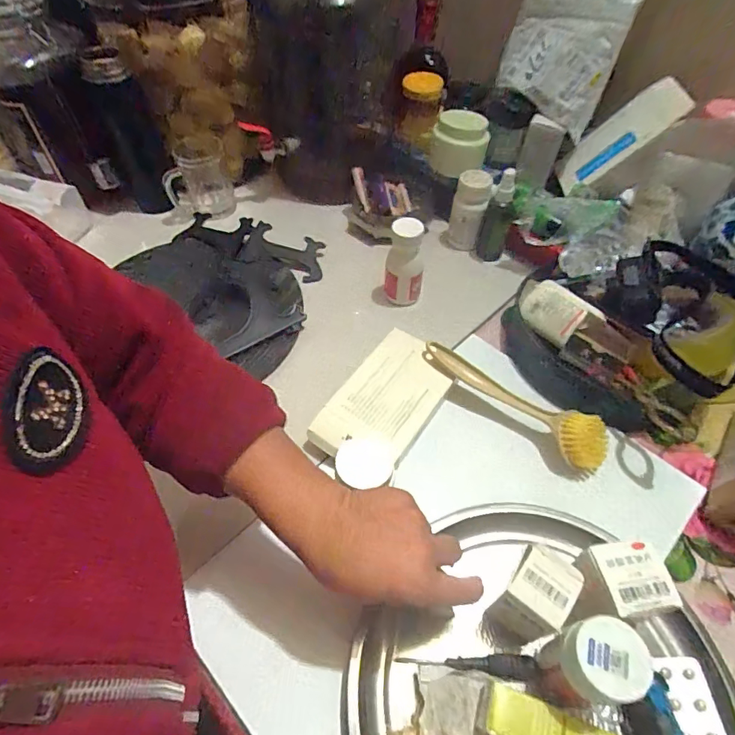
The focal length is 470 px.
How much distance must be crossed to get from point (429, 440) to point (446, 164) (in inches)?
16.29

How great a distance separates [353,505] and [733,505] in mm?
376

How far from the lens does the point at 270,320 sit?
588 mm

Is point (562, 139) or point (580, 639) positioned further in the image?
point (562, 139)

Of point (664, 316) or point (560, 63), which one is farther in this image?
point (560, 63)

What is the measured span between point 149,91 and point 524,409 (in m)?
0.63

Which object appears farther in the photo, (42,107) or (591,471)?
(42,107)

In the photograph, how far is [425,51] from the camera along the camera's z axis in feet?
2.38

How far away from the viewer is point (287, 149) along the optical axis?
717 millimetres

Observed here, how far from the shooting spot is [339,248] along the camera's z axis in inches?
27.70

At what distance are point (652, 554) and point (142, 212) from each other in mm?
772

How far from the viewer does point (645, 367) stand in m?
0.48

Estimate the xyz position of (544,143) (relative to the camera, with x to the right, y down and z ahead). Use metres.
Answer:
(0.254, -0.322, 0.676)

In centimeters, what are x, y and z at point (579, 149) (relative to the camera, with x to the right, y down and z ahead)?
(30.2, -31.1, 67.1)

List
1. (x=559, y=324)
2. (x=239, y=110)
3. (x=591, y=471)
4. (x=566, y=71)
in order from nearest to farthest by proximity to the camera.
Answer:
(x=591, y=471)
(x=559, y=324)
(x=566, y=71)
(x=239, y=110)

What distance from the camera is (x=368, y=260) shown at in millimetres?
682

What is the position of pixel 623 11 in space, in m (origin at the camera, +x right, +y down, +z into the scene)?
(0.310, -0.432, 0.569)

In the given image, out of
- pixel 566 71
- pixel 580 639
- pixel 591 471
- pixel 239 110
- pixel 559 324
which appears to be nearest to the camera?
pixel 580 639

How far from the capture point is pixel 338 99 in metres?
0.78

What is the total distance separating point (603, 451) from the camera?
476mm

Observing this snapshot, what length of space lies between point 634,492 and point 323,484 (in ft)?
1.10

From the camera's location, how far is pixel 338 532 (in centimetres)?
31.2

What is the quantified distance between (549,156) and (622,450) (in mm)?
437
